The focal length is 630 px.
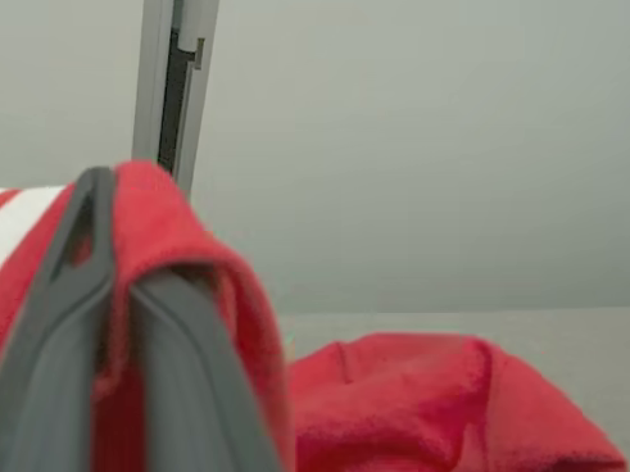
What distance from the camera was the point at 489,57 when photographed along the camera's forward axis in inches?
29.20

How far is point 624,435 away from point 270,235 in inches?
15.57

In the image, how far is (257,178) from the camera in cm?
72.7

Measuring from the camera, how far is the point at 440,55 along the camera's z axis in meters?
0.717

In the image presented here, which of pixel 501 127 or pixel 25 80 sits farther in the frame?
pixel 501 127

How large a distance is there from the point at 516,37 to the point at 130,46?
420mm

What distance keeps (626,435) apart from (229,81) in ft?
1.417

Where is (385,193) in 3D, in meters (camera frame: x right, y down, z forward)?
(0.080, -0.054, 0.802)

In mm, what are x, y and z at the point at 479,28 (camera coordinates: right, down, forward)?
(171, -222, 716)

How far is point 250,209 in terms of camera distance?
747 millimetres

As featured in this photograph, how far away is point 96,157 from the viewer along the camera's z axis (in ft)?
2.080

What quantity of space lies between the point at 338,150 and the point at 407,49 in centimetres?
13.1

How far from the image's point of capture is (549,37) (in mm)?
755

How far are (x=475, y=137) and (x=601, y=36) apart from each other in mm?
170

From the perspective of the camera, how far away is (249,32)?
62.2cm

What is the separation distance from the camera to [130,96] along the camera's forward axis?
0.614 m

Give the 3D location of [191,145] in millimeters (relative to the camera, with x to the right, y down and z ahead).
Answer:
(-130, -97, 670)

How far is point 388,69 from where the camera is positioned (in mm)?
705

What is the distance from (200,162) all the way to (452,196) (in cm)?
32.5

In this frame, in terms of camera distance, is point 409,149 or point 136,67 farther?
point 409,149

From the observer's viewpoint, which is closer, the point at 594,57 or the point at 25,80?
the point at 25,80
